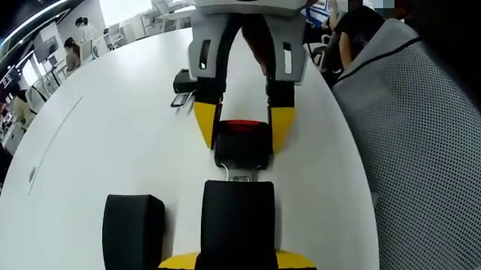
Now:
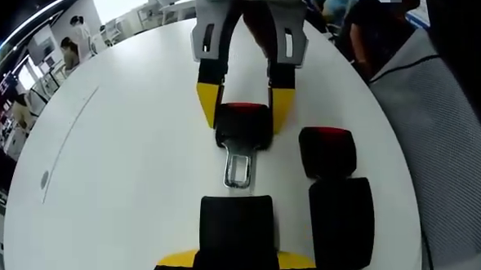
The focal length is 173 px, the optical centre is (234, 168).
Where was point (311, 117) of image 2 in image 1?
hidden
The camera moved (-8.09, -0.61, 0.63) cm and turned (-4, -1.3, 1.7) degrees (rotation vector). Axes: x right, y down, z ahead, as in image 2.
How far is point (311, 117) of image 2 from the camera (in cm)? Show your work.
In image 1: hidden, so can't triangulate
Estimated depth: about 18.4 cm
